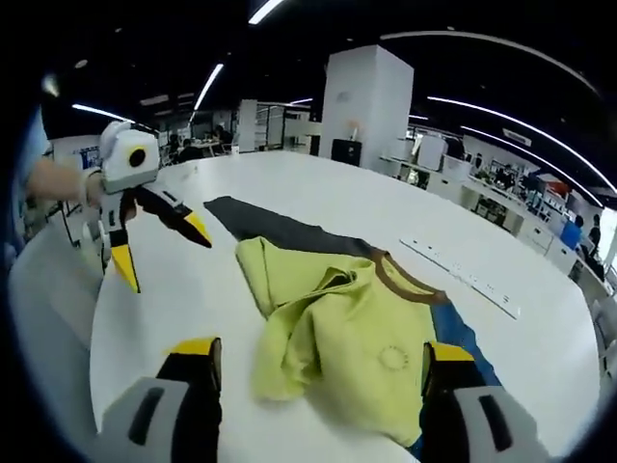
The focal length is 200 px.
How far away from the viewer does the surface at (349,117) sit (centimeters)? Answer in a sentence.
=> In camera coordinates, the surface at (349,117) has a depth of 246.3cm.
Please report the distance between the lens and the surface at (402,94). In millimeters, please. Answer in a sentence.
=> Seen from the camera, the surface at (402,94) lies at a depth of 2298mm.
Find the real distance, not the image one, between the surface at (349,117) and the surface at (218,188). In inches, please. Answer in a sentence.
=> distance from the surface at (349,117) to the surface at (218,188) is roughly 102.8in
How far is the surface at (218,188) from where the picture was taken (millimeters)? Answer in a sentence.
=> Seen from the camera, the surface at (218,188) lies at a depth of 609mm.
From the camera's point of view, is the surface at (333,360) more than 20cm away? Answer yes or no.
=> no
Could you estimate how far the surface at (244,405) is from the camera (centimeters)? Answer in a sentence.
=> The camera is separated from the surface at (244,405) by 12.5cm.
